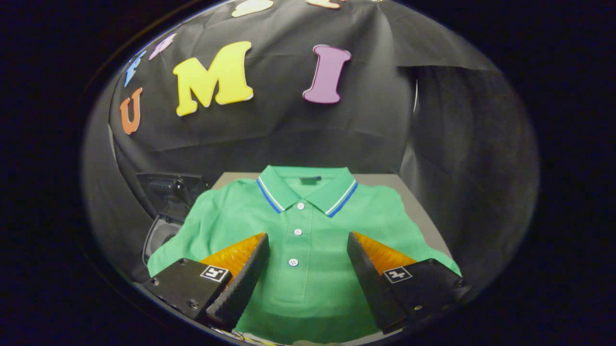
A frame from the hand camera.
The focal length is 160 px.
> Distance between the spot at pixel (x=323, y=91) and the grey table at (x=414, y=202) please
No need to be exact.
~0.52 meters
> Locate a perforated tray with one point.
not in the image
> Estimate how far the green polo shirt at (x=308, y=226) lies from the spot at pixel (x=294, y=148) in the physical scene. No need to be exact.
~0.52 meters
> distance camera the spot at pixel (x=395, y=193)
No need to be exact.
~0.19 meters
